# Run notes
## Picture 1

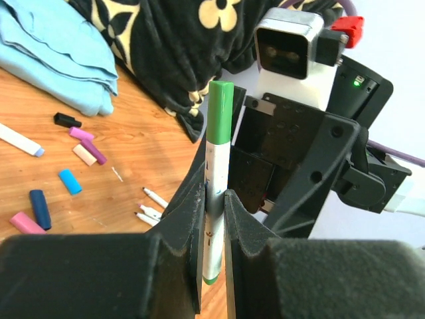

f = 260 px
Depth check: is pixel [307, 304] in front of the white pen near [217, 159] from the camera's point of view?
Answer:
yes
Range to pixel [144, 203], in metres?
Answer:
roughly 0.398 m
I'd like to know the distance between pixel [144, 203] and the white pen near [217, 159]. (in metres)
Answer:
roughly 0.295 m
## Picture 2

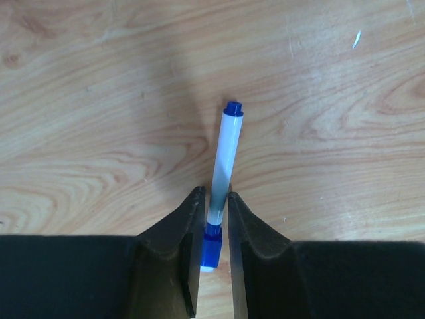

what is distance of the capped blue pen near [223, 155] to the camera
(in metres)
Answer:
roughly 0.132 m
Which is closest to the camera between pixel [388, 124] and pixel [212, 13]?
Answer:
pixel [212, 13]
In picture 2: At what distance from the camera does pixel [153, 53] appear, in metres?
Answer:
roughly 0.116 m
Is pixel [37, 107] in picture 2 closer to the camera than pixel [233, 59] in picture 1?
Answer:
yes
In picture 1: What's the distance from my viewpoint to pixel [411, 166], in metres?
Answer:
roughly 0.288 m
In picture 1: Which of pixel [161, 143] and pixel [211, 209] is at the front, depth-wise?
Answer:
pixel [211, 209]
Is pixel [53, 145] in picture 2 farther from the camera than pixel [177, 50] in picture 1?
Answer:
no
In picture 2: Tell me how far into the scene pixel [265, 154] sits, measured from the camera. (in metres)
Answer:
roughly 0.141 m
